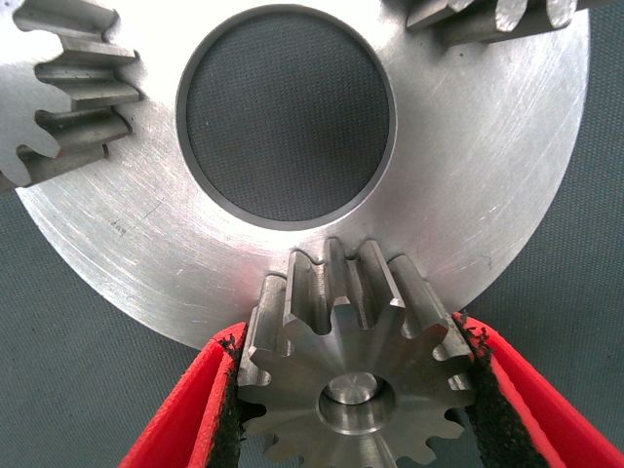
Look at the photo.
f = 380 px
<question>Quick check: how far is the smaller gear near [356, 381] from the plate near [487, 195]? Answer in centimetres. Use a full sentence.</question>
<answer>The distance separating the smaller gear near [356, 381] and the plate near [487, 195] is roughly 5.5 cm.</answer>
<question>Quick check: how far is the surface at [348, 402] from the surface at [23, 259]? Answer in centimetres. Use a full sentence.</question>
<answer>The distance separating the surface at [348, 402] and the surface at [23, 259] is roughly 9.6 cm.</answer>
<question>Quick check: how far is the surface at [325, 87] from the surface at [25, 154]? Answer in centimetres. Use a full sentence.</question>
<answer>The distance separating the surface at [325, 87] and the surface at [25, 154] is roughly 6.1 cm.</answer>
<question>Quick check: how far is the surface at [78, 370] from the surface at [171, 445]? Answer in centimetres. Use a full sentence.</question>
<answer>The distance separating the surface at [78, 370] and the surface at [171, 445] is roughly 7.5 cm.</answer>
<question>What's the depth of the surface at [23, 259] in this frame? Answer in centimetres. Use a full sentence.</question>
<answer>The distance from the camera to the surface at [23, 259] is 10.3 cm.</answer>
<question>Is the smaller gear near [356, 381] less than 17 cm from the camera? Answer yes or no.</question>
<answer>yes</answer>
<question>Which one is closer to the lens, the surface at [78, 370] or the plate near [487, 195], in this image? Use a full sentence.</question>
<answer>Of the surface at [78, 370] and the plate near [487, 195], the one in front from the camera's view is the plate near [487, 195].</answer>
